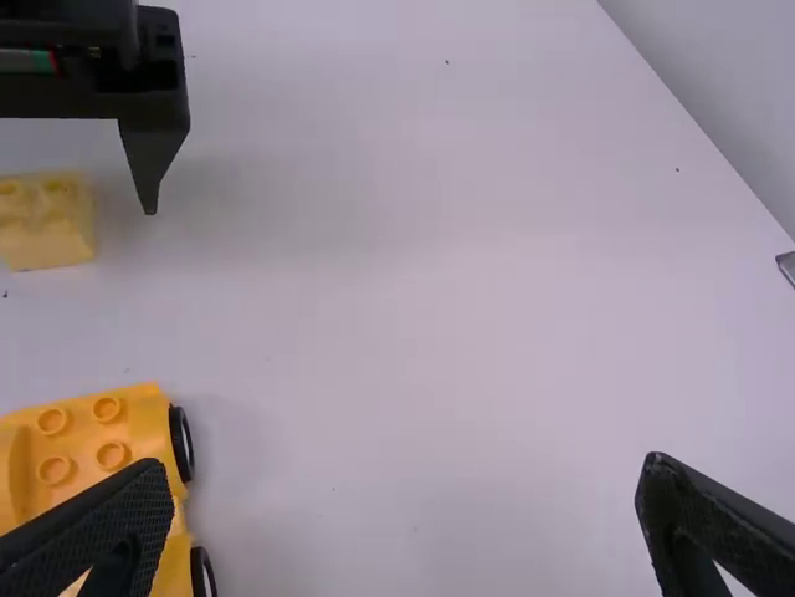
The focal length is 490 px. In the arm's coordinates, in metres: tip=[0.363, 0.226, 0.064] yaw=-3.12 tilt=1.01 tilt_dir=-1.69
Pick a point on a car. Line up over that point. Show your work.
Car: pixel (62, 447)
Spot straight below the gripper: (344, 536)
Offset right in the picture ≈ -0.095 m
Offset up in the picture ≈ 0.022 m
Picture right, in the arm's axes = (cos(yaw), sin(yaw)) = (cos(-3.12), sin(-3.12)) = (-1.000, -0.022)
Picture up, in the arm's axes = (-sin(yaw), cos(yaw)) = (0.022, -1.000)
Move = offset right × picture right + offset up × picture up = -0.095 × (-1.000, -0.022) + 0.022 × (0.022, -1.000) = (0.095, -0.020) m
Goal = tip + move = (0.363, 0.226) + (0.095, -0.020) = (0.458, 0.206) m
Distance to move = √(0.095² + (-0.020)²) = 0.097 m
Lined up to begin with (within 0.02 m)? 0.097 ≥ 0.02, so no
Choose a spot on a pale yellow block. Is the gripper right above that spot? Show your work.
Pale yellow block: pixel (45, 205)
Spot straight below the gripper: (344, 536)
Offset right in the picture ≈ -0.131 m
Offset up in the picture ≈ 0.116 m
Picture right, in the arm's axes = (cos(yaw), sin(yaw)) = (cos(-3.12), sin(-3.12)) = (-1.000, -0.022)
Picture up, in the arm's axes = (-sin(yaw), cos(yaw)) = (0.022, -1.000)
Move = offset right × picture right + offset up × picture up = -0.131 × (-1.000, -0.022) + 0.116 × (0.022, -1.000) = (0.134, -0.113) m
Goal = tip + move = (0.363, 0.226) + (0.134, -0.113) = (0.497, 0.113) m
Distance to move = √(0.134² + (-0.113)²) = 0.175 m
Lined up (within 0.02 m)? 0.175 ≥ 0.02, so no
